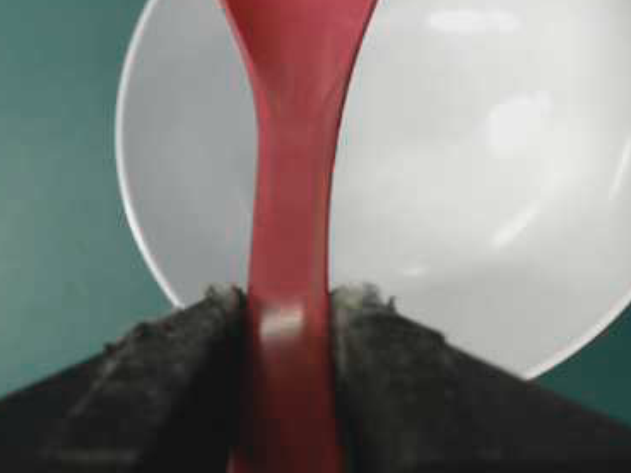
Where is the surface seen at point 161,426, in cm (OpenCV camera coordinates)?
(-1.3, 1.6, 9.6)

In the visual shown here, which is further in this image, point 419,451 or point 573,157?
point 573,157

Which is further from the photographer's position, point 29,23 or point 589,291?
point 29,23

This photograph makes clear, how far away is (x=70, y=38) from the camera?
0.376 meters

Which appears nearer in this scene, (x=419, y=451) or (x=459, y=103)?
(x=419, y=451)

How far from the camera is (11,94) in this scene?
37.8cm

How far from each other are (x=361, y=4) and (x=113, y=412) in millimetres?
89

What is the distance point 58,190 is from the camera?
1.214ft

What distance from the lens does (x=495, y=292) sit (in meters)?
0.312

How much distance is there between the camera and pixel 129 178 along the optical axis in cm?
29.1

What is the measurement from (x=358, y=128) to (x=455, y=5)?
0.151ft

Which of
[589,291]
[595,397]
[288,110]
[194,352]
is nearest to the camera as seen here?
[194,352]

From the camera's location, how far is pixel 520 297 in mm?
303

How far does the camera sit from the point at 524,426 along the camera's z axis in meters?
0.094

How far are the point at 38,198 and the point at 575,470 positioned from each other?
0.310 m

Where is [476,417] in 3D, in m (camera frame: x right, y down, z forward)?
(0.014, 0.016, 0.097)

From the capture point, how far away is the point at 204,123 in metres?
0.319

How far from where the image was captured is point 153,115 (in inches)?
11.91

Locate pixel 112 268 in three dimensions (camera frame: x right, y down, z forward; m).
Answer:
(-0.067, 0.011, 0.363)

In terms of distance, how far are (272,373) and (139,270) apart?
0.735 feet

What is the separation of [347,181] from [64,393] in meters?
0.234

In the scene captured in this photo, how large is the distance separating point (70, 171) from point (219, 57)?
0.081 m

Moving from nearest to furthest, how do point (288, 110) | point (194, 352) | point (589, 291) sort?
point (194, 352), point (288, 110), point (589, 291)
